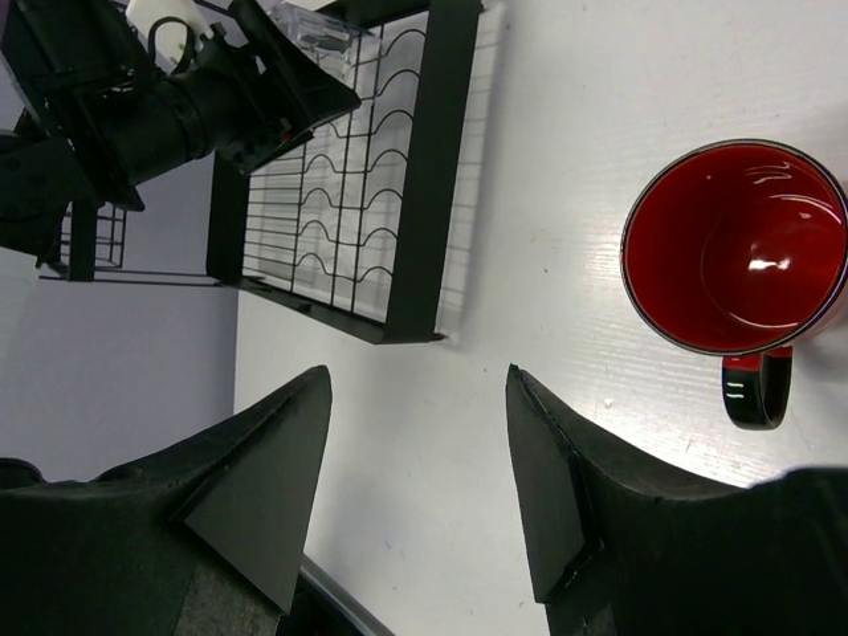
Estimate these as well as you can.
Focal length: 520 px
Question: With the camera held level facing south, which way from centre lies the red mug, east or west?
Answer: west

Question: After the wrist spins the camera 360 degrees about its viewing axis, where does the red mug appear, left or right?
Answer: right

